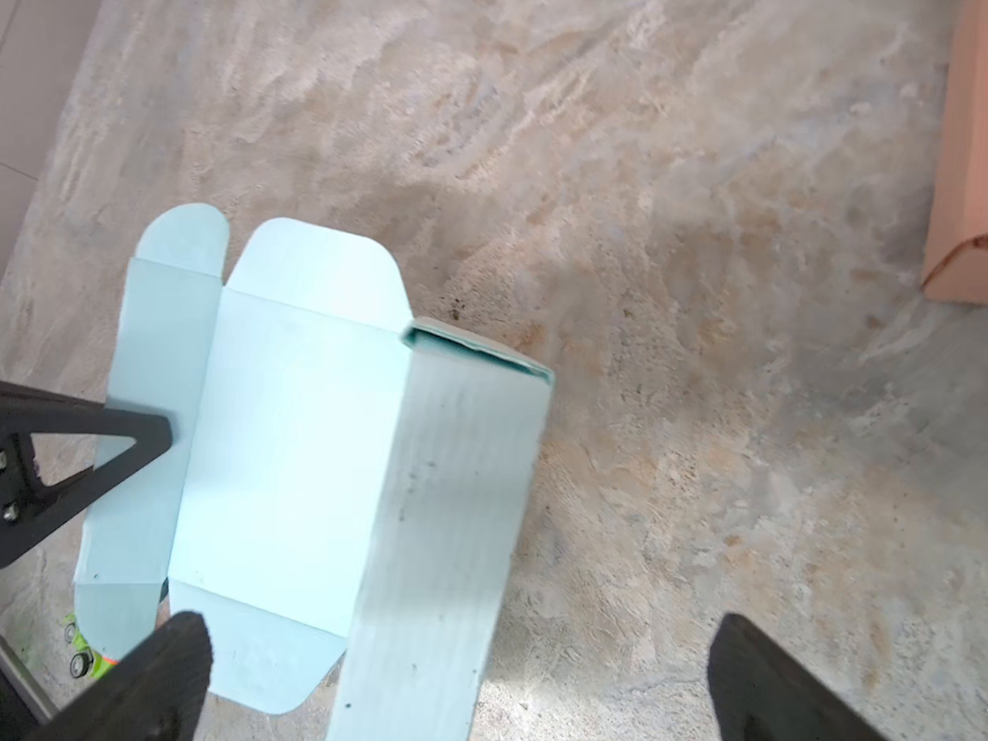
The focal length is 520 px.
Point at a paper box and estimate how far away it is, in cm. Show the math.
Position in the image: (323, 515)
Edge pixels: (251, 707), (361, 238)
Span in pixels = √((361 - 251)² + (707 - 238)²) = 482 px
Real span ≈ 21.2 cm
Distance = focal length · real span / span in pixels = 520 · 21.2 / 482 = 22.9 cm
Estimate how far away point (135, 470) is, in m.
0.240
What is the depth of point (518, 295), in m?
0.267
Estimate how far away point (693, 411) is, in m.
0.220
